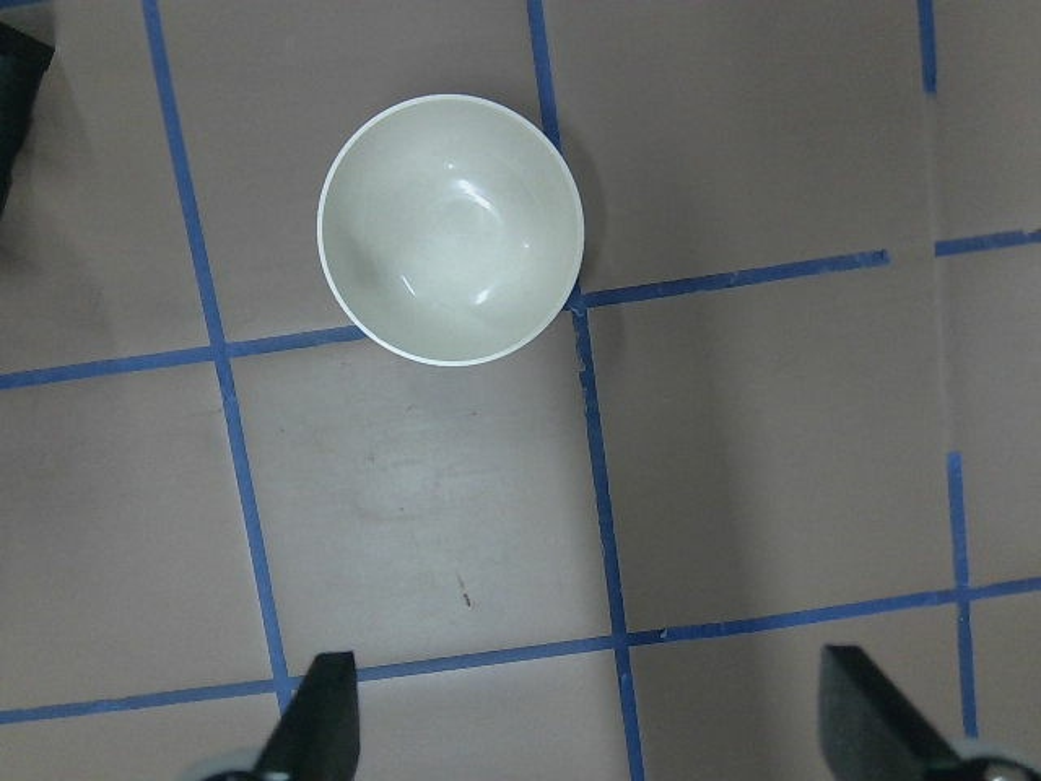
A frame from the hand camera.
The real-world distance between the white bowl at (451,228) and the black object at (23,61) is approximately 28 centimetres.
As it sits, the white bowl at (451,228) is 5 centimetres tall.
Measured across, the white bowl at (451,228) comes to 16 centimetres.
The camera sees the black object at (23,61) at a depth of 46 centimetres.
